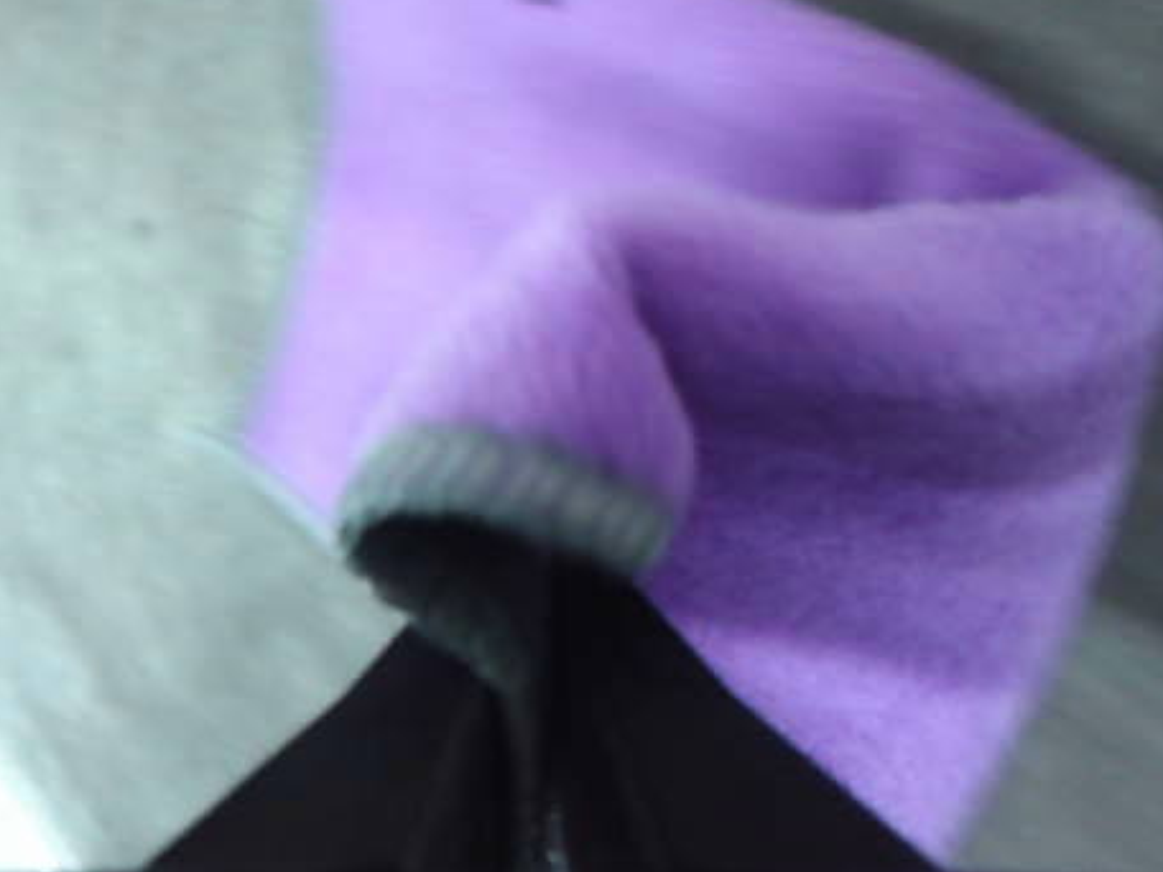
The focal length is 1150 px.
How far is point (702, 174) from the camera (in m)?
0.157
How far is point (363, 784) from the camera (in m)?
0.075
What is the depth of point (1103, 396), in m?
0.127
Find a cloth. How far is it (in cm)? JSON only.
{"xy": [700, 291], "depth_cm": 12.8}
